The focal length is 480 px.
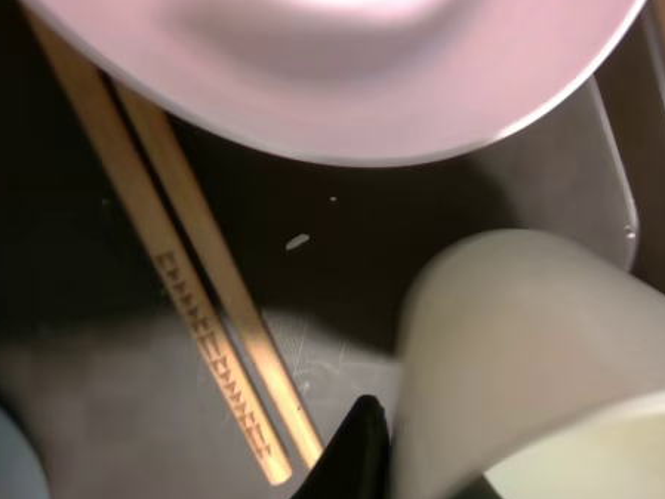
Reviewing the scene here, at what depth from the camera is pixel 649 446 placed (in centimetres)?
9.6

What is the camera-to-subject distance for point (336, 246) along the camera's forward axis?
0.423 ft

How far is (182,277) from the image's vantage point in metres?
0.12

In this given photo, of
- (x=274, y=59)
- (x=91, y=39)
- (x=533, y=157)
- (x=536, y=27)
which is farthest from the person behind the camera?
(x=533, y=157)

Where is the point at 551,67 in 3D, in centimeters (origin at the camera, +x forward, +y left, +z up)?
(8.5, -4.1, 3.4)

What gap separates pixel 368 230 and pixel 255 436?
2.51 inches

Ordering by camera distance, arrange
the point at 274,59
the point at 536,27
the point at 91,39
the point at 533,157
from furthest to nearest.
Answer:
the point at 533,157, the point at 274,59, the point at 536,27, the point at 91,39

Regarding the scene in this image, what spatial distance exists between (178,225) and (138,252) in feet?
0.04

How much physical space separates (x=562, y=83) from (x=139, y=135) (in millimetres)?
87

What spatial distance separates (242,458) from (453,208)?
9.3cm

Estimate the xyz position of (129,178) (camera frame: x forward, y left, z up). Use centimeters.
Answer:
(11.3, 4.5, 1.6)

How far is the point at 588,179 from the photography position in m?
0.14

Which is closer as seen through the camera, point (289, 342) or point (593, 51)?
point (593, 51)

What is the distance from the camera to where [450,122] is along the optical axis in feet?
0.28

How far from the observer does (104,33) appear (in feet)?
0.22

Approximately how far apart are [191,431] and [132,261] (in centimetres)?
4.9

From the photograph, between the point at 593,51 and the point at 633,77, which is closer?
the point at 593,51

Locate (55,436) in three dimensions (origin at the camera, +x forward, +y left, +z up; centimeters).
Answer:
(12.6, 6.7, -4.6)

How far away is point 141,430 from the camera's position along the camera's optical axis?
0.428 feet

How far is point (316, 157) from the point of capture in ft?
0.24

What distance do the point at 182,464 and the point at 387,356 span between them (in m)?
0.06

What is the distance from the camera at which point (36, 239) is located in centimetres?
11.3

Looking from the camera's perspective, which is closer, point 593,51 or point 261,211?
point 593,51
